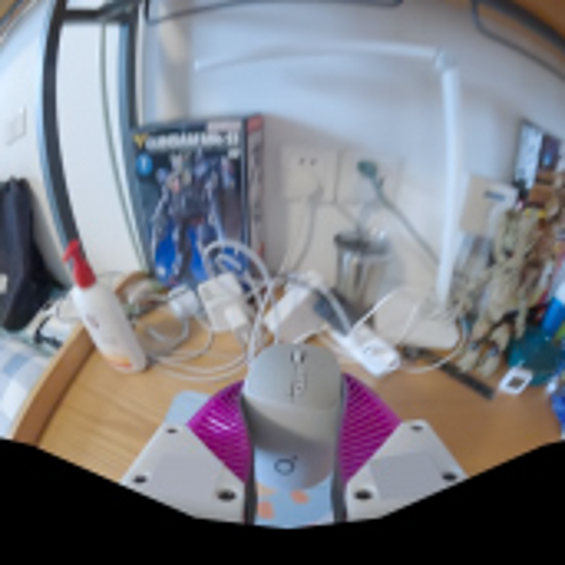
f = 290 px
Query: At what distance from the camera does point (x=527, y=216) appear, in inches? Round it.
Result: Looks like 11in.
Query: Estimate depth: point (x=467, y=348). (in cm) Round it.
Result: That's 36cm.
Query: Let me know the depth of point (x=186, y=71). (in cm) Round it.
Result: Approximately 35cm.
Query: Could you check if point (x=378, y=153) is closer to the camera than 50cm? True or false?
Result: True.
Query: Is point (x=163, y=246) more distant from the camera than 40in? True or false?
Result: False.
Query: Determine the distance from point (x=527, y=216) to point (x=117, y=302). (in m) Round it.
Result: Just about 0.55m.
